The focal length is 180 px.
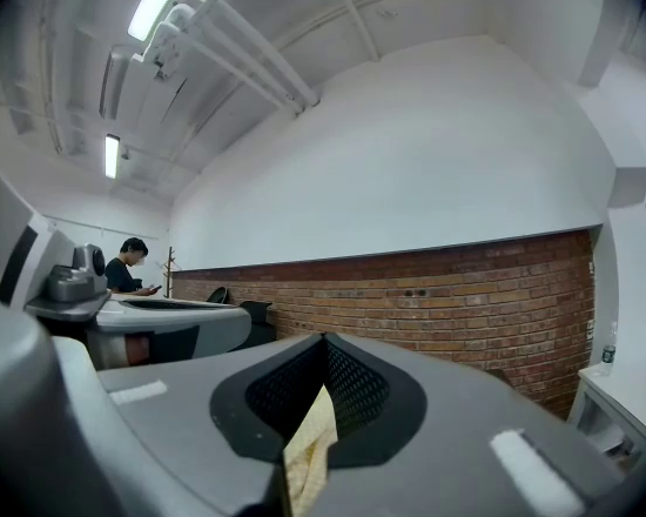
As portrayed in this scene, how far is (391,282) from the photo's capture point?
0.975 m

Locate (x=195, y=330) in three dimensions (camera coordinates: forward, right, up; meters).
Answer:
(0.093, -0.078, -0.046)

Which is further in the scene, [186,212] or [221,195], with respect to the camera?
[186,212]

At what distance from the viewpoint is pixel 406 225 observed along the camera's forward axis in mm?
832

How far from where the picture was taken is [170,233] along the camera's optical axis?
121.51 inches

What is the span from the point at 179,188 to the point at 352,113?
367.9 cm

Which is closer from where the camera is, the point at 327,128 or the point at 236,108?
the point at 327,128

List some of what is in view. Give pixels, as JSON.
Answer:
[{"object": "garment", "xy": [308, 448]}]

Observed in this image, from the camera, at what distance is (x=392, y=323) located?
0.950m

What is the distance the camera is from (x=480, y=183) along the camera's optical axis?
0.637 metres

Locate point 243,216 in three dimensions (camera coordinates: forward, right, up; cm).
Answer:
(158.0, -76.0, 39.2)

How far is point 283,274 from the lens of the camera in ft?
4.641

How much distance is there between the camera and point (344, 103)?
42.74 inches

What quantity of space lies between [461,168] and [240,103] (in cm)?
215.1

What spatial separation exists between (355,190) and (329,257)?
43.3 centimetres

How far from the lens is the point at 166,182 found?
8.631 feet

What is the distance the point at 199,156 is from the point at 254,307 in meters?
2.487

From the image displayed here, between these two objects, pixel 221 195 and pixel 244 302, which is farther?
pixel 221 195
